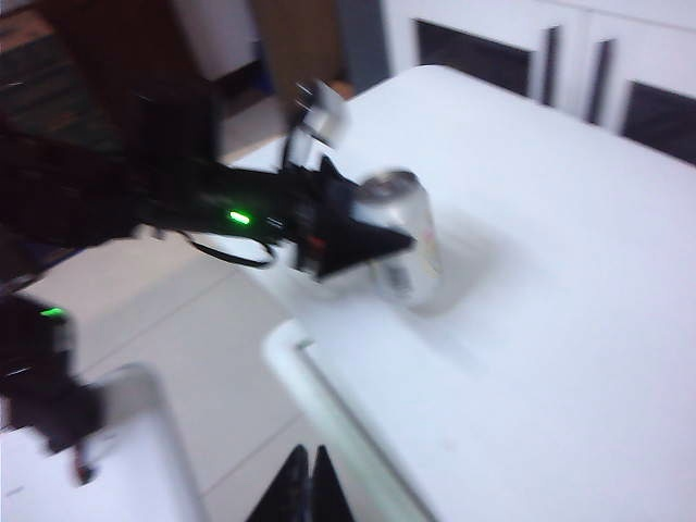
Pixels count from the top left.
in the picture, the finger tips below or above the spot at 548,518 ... above
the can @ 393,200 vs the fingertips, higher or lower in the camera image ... higher
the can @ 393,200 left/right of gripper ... right
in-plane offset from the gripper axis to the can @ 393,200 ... right 3.3cm; down 8.3cm
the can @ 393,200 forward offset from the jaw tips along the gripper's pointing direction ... 29.6cm
